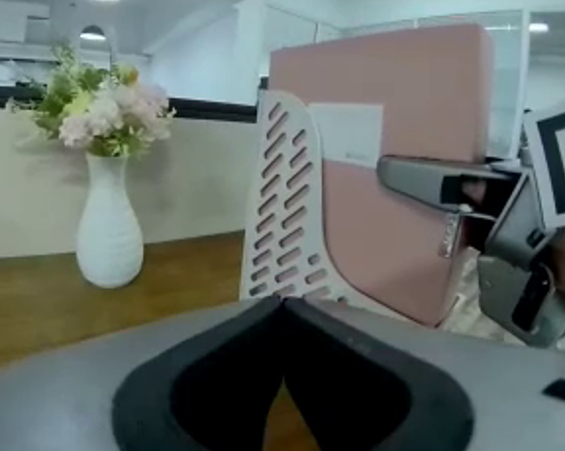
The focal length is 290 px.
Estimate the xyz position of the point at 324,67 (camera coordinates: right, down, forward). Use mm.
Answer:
(43, -154, 261)

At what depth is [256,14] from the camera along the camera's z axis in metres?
2.693

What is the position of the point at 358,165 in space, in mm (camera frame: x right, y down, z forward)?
(69, -53, 262)

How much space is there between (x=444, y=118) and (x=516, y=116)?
120.39 inches

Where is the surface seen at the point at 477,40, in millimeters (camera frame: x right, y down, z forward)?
(143, -125, 162)

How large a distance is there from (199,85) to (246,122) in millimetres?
3516

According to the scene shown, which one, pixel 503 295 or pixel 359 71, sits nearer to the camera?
pixel 503 295

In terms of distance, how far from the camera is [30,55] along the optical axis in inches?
149.49

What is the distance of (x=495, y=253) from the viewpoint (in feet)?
0.544

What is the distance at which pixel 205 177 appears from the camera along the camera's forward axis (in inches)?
23.21

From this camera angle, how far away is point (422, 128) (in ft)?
0.688

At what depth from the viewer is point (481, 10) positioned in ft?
6.939

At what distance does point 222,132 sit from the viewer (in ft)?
1.891

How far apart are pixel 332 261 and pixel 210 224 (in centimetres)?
39.0

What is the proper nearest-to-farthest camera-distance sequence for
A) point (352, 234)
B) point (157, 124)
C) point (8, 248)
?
point (352, 234) → point (157, 124) → point (8, 248)

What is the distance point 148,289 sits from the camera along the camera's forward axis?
436mm

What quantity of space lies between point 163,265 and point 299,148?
33.5 centimetres

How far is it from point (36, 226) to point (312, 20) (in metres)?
3.921

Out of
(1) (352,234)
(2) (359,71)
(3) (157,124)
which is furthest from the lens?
(3) (157,124)

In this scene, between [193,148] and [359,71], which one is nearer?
[359,71]

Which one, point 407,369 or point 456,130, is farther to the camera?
point 456,130

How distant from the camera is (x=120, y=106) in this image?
11.98 inches

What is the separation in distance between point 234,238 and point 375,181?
0.441m
